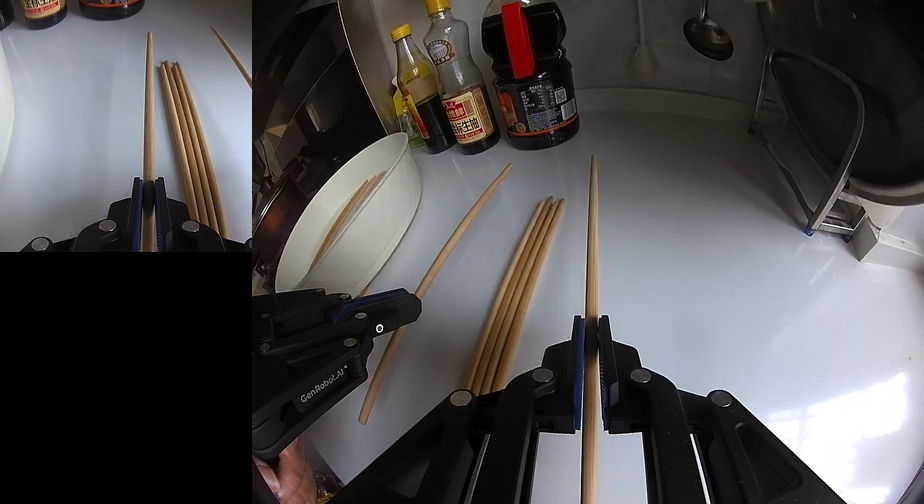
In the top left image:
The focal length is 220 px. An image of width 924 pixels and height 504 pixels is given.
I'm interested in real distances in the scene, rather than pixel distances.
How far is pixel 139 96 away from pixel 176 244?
16.5 cm

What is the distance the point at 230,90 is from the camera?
0.223 meters

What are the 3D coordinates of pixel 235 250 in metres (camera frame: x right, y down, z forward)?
(0.040, 0.047, 0.063)

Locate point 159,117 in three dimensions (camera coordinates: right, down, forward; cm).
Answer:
(3.2, -0.9, 20.6)

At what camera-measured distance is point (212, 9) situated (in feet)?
1.018

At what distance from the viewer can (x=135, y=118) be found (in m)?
0.205

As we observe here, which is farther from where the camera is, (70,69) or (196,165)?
(70,69)

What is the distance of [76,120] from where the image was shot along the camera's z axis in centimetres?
20.4

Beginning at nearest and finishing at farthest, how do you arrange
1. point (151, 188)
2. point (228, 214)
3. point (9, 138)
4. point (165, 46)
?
point (151, 188) → point (228, 214) → point (9, 138) → point (165, 46)

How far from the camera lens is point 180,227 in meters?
0.075

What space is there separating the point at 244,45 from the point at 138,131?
0.697 ft

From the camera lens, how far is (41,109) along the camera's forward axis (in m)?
0.212

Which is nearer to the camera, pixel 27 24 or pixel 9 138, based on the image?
pixel 9 138

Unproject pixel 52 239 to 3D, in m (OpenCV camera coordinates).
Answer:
(-0.062, 0.091, 0.151)

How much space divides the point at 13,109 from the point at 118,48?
0.469ft

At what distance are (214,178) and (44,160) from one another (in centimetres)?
15.2

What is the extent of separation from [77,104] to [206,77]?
0.146 metres

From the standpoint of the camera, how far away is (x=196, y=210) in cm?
15.7

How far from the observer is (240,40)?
0.270 meters

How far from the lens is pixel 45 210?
0.536 ft

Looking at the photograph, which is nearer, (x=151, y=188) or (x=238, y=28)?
(x=151, y=188)

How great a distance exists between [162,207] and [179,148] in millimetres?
101

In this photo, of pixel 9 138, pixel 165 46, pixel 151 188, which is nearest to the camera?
pixel 151 188
